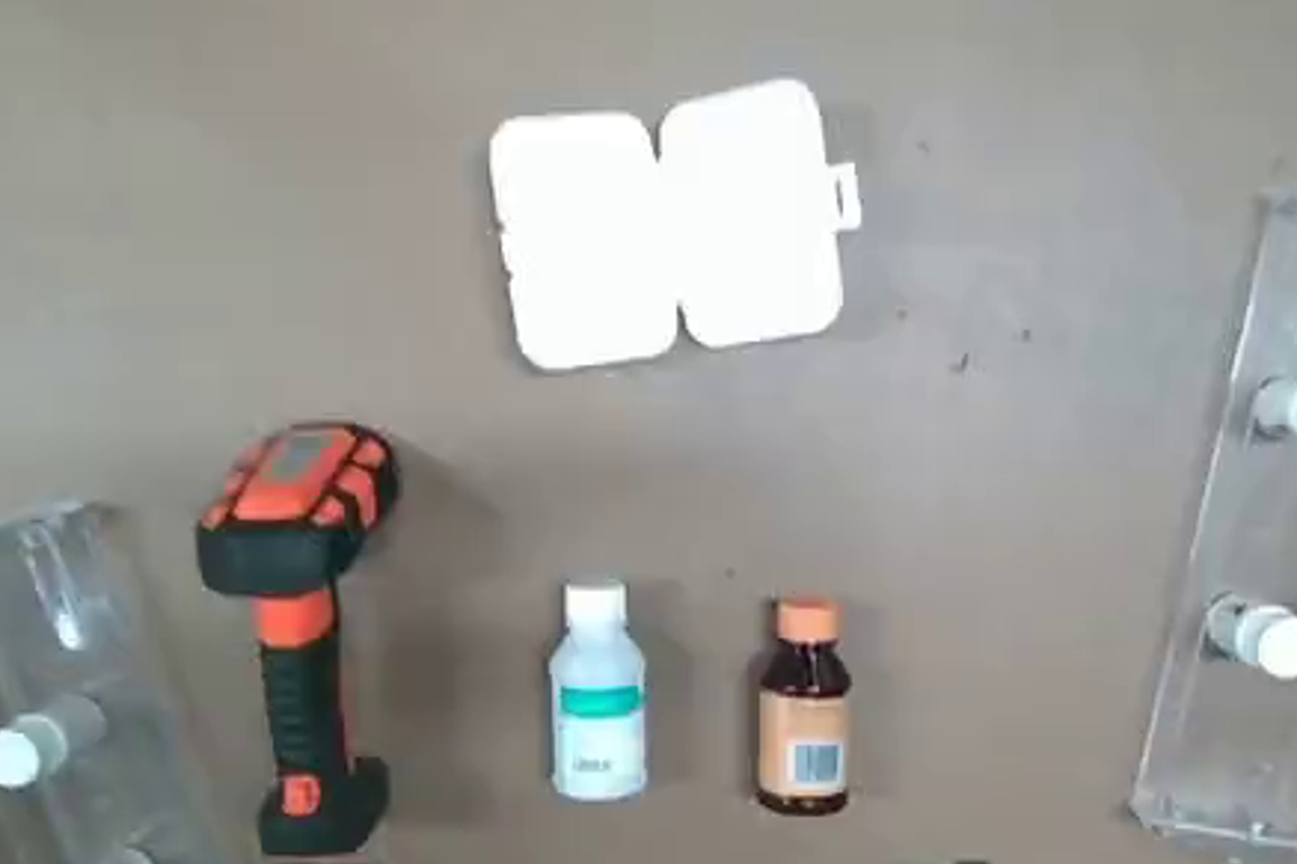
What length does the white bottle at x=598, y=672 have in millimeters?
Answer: 101 mm
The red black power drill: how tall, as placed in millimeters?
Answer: 101 mm
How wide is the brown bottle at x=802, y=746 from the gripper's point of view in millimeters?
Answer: 39 mm
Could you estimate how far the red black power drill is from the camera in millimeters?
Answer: 477 mm
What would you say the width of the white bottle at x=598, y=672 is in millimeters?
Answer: 42 mm
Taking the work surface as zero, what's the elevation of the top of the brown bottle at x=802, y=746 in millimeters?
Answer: 42 mm
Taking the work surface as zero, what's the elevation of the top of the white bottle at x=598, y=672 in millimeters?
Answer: 43 mm
